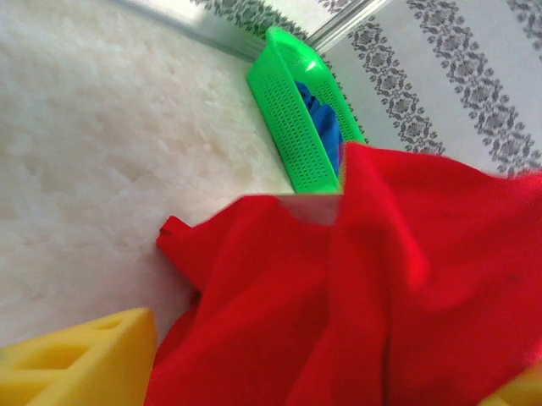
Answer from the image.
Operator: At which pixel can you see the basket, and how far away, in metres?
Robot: 297,117, 0.579 meters
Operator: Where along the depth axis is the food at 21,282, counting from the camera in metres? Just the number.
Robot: Food not visible
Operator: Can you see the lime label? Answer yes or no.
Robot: No
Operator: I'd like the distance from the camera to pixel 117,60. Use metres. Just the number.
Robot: 0.420
